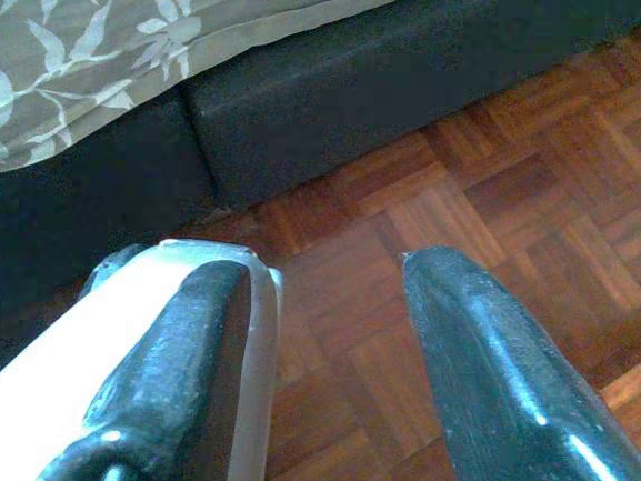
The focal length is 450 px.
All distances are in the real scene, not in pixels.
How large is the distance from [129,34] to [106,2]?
2.7 cm

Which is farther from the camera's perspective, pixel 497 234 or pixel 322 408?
pixel 497 234

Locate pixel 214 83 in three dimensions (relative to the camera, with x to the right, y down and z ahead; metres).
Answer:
(-0.082, -0.122, 0.349)

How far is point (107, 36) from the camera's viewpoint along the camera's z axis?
0.26 metres

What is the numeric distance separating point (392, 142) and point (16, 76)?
51.1cm

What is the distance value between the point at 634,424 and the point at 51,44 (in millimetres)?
723

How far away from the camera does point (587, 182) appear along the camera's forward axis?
0.68 meters

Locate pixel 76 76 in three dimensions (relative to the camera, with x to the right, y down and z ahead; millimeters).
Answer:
(-146, -98, 268)

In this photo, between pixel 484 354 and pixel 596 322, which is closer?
pixel 484 354

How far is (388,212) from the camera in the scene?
63.9cm

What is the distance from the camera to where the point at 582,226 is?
2.159 feet

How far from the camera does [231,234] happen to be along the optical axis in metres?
0.60

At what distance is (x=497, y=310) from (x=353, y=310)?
1.738 ft

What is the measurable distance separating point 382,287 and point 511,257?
0.19 meters

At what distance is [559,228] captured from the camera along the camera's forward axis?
25.75 inches

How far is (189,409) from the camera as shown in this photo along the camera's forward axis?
5.6 centimetres

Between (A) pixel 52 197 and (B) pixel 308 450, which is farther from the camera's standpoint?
(B) pixel 308 450

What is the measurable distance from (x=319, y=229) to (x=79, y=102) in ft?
1.24

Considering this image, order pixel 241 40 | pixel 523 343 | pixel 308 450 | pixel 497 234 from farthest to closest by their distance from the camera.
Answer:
pixel 497 234
pixel 308 450
pixel 241 40
pixel 523 343

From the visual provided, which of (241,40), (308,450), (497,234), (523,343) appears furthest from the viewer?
(497,234)

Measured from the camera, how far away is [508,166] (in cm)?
67.5

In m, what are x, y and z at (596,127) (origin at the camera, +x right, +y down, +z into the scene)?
(0.435, -0.179, 0.706)

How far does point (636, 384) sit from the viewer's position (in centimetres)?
58.7
